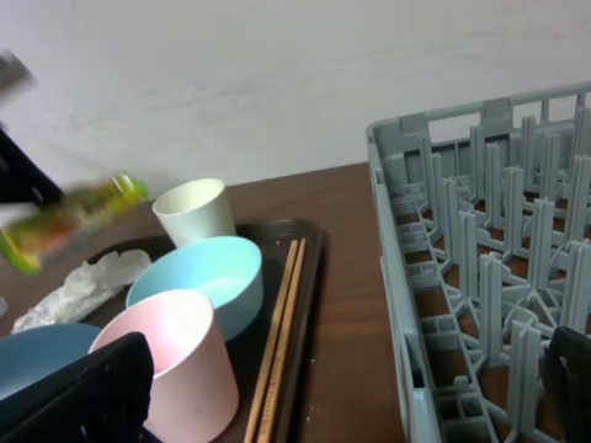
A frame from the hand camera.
**Question:** If the two were slid sideways, each keeping its distance from the camera, until they overlapped in the picture, which of the tissue located at 96,281 or the pink cup located at 195,388 would be partly hidden?
A. the pink cup B. the tissue
**Answer:** B

**Question:** Counting objects from the left edge of the photo, would the tissue located at 96,281 be counted before the pink cup located at 195,388?
A. no B. yes
**Answer:** B

**Question:** Laying a cloth over one half of the frame, left or right, which half leaves the pink cup located at 195,388 uncovered?
A. left B. right
**Answer:** B

**Question:** Compared with the pink cup located at 195,388, does the tissue located at 96,281 need the focus ring turned more toward minimum focus?
A. no B. yes
**Answer:** A

